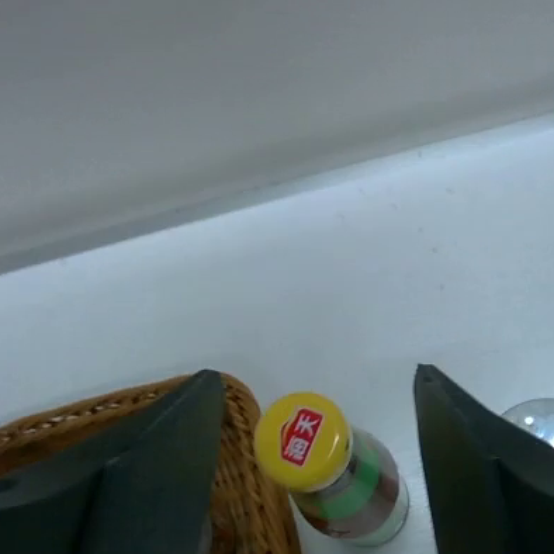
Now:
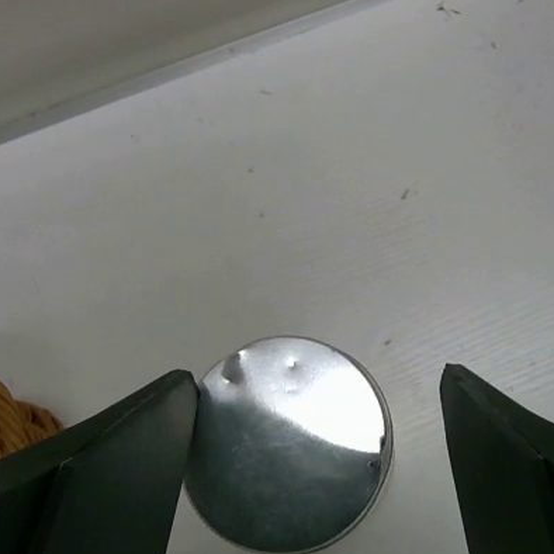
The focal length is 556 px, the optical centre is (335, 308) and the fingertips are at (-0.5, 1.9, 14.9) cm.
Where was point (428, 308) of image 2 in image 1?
out of view
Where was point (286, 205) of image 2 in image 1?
[462, 281]
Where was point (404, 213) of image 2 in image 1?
out of view
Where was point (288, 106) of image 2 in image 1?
[467, 202]
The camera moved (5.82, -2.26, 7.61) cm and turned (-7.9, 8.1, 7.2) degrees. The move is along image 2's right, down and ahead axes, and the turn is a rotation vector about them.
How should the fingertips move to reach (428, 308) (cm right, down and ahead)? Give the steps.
Match in image 1: out of view, so can't triangulate
Depth ≈ 30.6 cm
Right of the camera = (x - centre x) * depth / focal length = (428 - 335) * 30.6 / 556 = 5.1 cm
Down from the camera = (y - centre y) * depth / focal length = (308 - 308) * 30.6 / 556 = 0.0 cm
From the fingertips = (right, down, depth) - fingertips = (5.1, 0.0, 30.6) - (-0.5, 1.9, 14.9) = (5.6, -1.9, 15.7) cm
Between the fingers? no
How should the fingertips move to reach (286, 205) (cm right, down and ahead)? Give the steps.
Match in image 1: (462, 281)
Lens distortion: small
Corrected for the turn = (462, 281) rotated by (7.9, -8.1, -7.2) degrees = (374, 194)
Shift in x = 374 - 286 = 88 px
Pixels from centre = 374 - 335 = 39 px
Depth = (focal length * move right - pixels from centre * move ahead) / shift = (556 * 5.82 - 39 * 7.61) / 88 = (3235.92 - 296.79) / 88 = 2939.13 / 88 = 33.4 cm
Right of the camera = (x - centre x) * depth / focal length = (286 - 335) * 33.4 / 556 = -2.9 cm
Down from the camera = (y - centre y) * depth / focal length = (205 - 308) * 33.4 / 556 = -6.2 cm
From the fingertips = (right, down, depth) - fingertips = (-2.9, -6.2, 33.4) - (-0.5, 1.9, 14.9) = (-2.4, -8.1, 18.5) cm
Between the fingers? no
